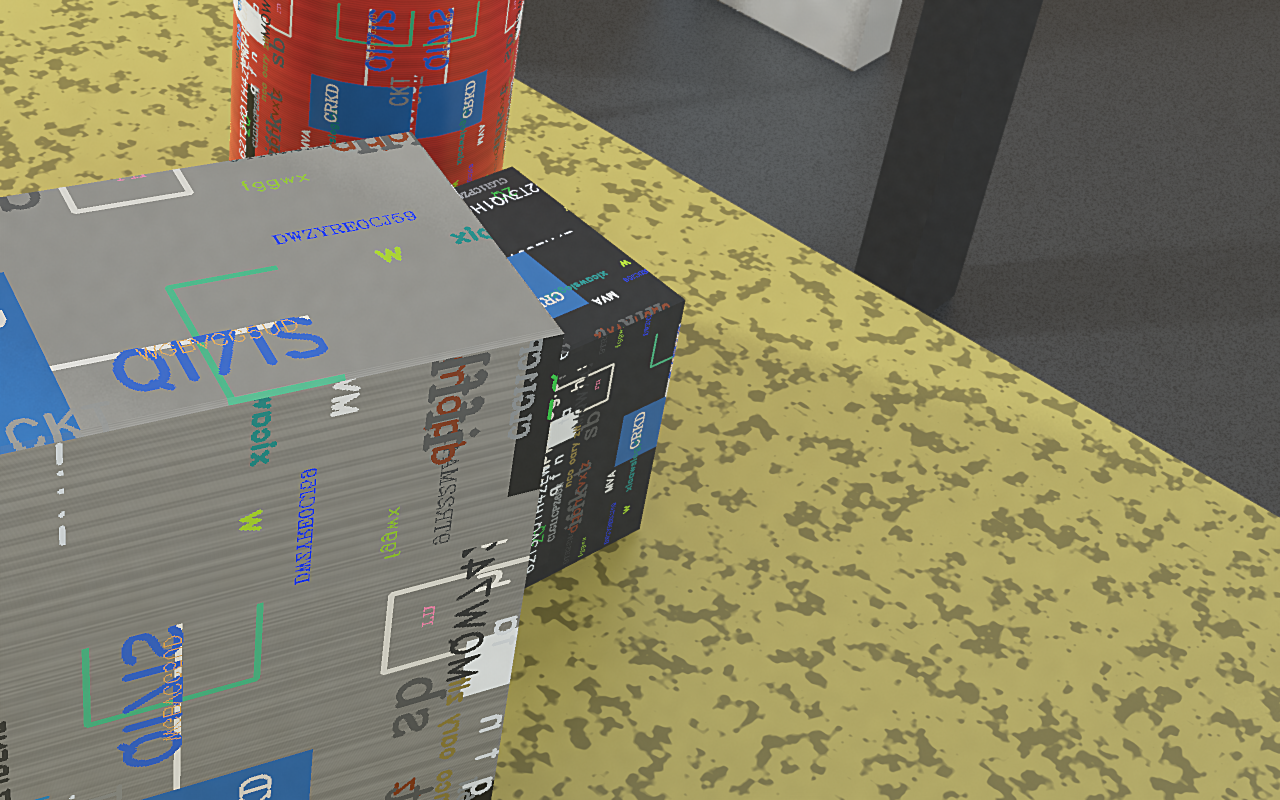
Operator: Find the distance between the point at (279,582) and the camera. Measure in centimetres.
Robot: 34.3 centimeters
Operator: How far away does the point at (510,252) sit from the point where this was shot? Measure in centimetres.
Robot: 52.0 centimeters
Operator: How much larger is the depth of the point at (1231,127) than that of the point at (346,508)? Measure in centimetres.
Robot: 232.9 centimeters
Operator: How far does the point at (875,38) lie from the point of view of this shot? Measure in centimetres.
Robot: 263.2 centimeters
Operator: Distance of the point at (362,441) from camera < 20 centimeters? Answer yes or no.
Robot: no
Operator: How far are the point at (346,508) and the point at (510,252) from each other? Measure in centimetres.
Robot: 18.9 centimeters
